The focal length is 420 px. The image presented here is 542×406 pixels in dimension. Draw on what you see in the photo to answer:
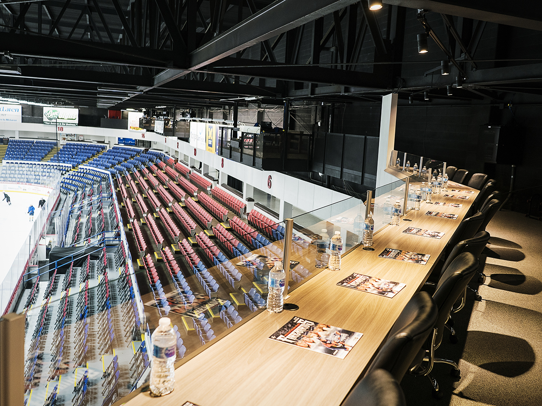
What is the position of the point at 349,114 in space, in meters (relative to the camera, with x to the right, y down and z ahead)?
(2.76, -3.12, 14.83)

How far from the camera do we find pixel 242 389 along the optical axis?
1764 millimetres

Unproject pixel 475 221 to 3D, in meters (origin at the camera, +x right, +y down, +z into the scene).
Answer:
(2.06, 0.18, 4.25)

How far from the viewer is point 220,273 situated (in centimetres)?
416

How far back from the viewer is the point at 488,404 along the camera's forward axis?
271 cm

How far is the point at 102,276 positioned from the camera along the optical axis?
10336 mm

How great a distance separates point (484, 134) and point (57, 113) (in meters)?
31.8

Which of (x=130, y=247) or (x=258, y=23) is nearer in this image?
(x=258, y=23)

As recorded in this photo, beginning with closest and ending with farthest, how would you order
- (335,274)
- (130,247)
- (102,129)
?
(335,274)
(130,247)
(102,129)

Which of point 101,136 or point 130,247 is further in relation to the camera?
point 101,136

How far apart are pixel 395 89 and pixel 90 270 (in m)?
9.29

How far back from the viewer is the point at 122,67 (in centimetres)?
1191

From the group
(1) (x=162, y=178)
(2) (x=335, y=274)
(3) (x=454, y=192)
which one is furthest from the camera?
(1) (x=162, y=178)

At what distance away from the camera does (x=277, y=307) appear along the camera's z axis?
8.44 ft

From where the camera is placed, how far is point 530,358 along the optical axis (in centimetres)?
329

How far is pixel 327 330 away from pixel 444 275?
1.20 m

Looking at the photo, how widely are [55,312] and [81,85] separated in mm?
6954

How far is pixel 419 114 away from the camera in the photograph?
501 inches

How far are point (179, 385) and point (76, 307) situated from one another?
195 inches

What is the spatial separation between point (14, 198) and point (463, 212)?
86.8ft

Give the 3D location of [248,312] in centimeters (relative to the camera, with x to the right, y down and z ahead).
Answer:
(-14, 69, 264)

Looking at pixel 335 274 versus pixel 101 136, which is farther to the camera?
pixel 101 136

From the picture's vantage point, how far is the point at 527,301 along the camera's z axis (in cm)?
442
